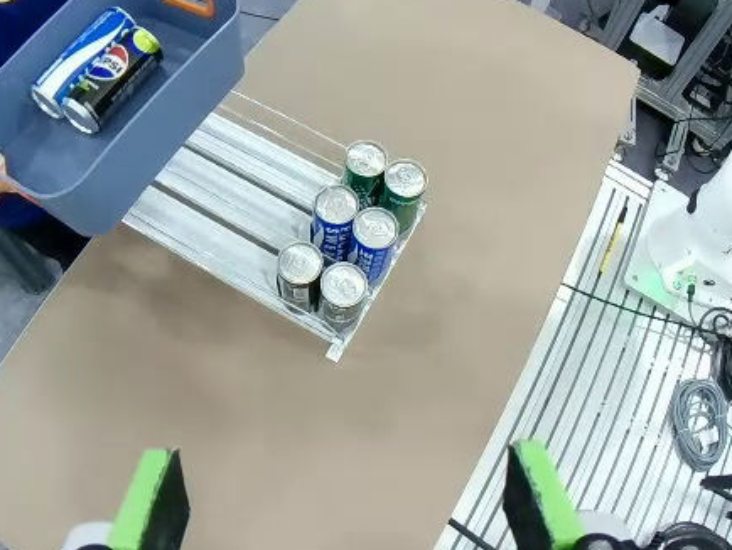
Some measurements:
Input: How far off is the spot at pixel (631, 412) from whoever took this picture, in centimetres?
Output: around 91.3 centimetres
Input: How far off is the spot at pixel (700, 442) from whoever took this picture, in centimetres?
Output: around 89.5 centimetres
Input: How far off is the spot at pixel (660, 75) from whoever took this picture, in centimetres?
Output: around 199.6 centimetres
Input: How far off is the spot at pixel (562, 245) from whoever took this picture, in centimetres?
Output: around 85.4 centimetres
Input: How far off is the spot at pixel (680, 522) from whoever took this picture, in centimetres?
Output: around 84.9 centimetres
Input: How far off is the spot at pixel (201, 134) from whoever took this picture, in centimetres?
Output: around 85.3 centimetres
